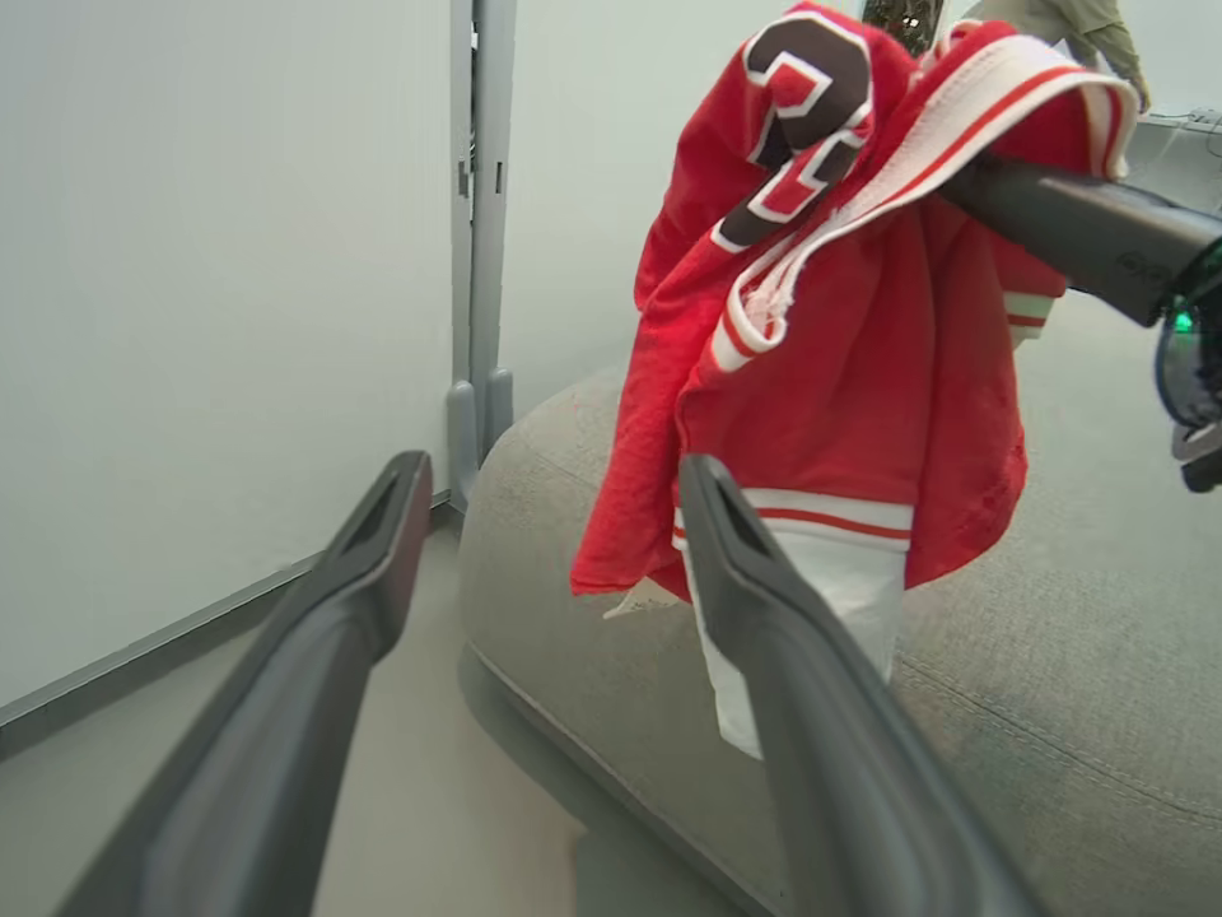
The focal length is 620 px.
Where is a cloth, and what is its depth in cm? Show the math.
Position in the image: (838, 303)
Endpoints: (641, 261), (1014, 379)
Apparent span = √((1014 − 641)² + (379 − 261)²) = 391 px
Real span ≈ 13.2 cm
Distance from the camera = focal length × real span / apparent span = 620 × 13.2 / 391 = 20.9 cm
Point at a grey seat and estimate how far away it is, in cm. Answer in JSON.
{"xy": [1081, 685], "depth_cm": 30.9}
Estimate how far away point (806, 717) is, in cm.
6.3
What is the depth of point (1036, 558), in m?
0.372
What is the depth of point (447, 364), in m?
0.785
